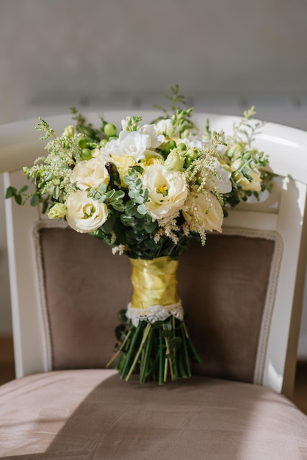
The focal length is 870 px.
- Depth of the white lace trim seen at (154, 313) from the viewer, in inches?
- Roughly 45.5 inches.
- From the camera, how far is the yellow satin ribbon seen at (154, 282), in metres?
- Roughly 1.156 metres.
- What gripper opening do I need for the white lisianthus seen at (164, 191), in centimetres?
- Roughly 6.1 centimetres.
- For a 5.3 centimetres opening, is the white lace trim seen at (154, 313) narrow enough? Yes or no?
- Yes.
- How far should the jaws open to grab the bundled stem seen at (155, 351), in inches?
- Roughly 4.3 inches.
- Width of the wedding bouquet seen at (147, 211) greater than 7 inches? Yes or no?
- Yes.
